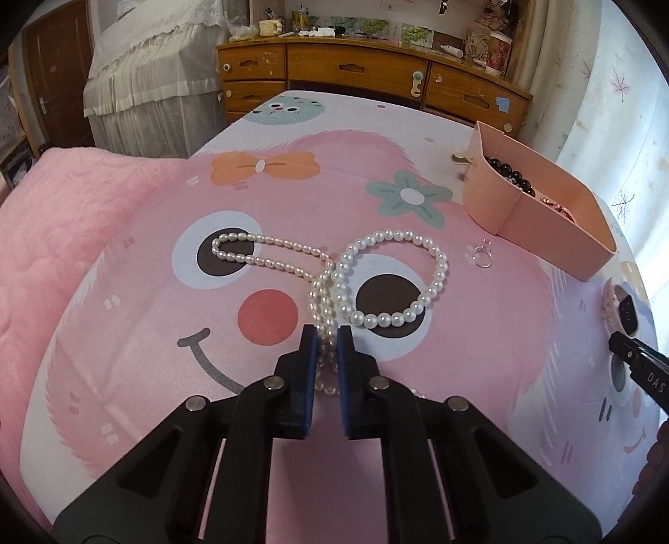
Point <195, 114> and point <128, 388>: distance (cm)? Just about 123.9 cm.
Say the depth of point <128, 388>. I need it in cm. About 10.3 cm from the camera.
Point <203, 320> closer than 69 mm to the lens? No
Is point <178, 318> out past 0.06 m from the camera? Yes
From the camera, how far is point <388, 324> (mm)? Roughly 133 mm.
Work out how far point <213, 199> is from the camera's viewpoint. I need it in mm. I'd estimate 197 mm.
